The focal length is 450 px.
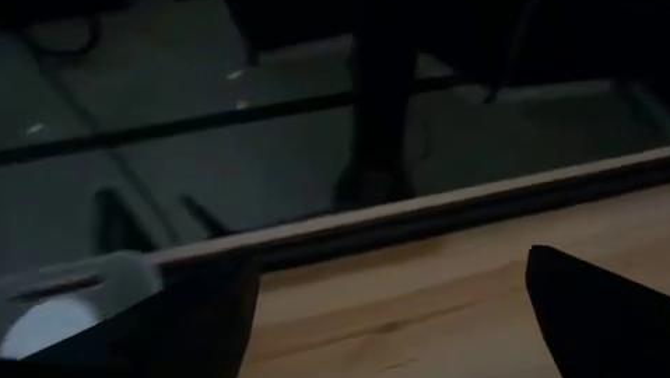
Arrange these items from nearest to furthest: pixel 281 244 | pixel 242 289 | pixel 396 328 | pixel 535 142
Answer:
pixel 242 289 → pixel 396 328 → pixel 281 244 → pixel 535 142

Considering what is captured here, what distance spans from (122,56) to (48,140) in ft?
1.627

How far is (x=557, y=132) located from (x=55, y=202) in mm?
1741

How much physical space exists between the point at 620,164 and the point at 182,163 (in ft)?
4.640

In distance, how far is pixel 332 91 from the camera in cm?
178.5

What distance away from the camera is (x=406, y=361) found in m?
0.325

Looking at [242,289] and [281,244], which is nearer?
[242,289]

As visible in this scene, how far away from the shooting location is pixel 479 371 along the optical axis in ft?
1.046

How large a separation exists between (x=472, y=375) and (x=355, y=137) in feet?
3.198

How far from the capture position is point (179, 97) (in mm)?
1796

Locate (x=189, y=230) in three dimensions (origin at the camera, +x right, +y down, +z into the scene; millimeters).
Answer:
(-446, 127, 1413)

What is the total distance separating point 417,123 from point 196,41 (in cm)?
105.0

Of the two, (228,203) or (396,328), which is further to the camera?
(228,203)

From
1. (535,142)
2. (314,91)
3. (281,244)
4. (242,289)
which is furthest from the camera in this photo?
(314,91)

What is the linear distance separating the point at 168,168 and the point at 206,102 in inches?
13.33

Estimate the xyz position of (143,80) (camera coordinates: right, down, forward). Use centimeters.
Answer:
(-76.9, -43.6, 185.3)

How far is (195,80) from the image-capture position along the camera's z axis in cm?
185.0

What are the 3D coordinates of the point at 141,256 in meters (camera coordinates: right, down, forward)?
(-0.122, 0.043, 0.291)

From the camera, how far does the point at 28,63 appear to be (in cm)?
192.8

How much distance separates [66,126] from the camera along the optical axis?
1705 mm

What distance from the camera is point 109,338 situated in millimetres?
65

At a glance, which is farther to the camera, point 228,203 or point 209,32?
point 209,32

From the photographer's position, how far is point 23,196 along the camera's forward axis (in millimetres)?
1510
